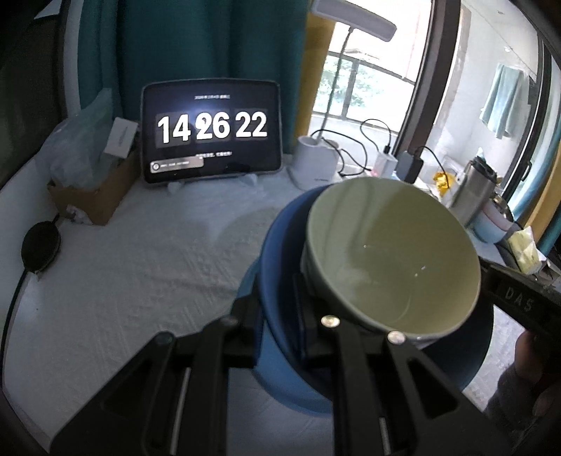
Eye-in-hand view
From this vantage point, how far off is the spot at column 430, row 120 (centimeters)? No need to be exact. 45 cm.
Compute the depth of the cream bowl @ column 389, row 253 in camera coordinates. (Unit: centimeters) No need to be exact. 16 cm.
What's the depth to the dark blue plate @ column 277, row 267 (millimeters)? 110 mm.
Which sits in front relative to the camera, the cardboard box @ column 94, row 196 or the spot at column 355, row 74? The cardboard box @ column 94, row 196.
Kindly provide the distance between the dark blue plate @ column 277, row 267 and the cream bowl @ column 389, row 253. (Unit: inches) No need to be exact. 4 in.
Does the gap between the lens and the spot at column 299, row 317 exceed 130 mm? No.
